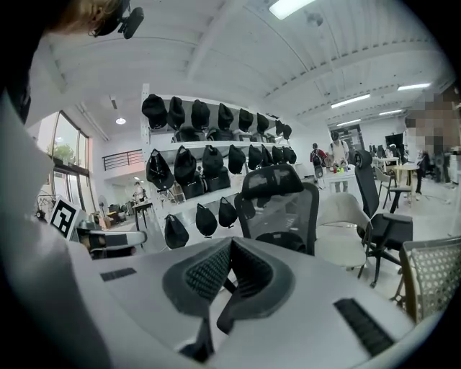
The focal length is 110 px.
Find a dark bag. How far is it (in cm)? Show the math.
Position in the image: (205, 219)
Edge pixels: (196, 220), (216, 220)
Span in the image = 216 - 196 = 20 px
Physical span ≈ 13.9 cm
Distance = focal length * physical span / span in the image = 110 * 13.9 / 20 = 76.5 cm
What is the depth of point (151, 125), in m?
0.59
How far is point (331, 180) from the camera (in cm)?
164.3
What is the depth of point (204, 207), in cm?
73.4
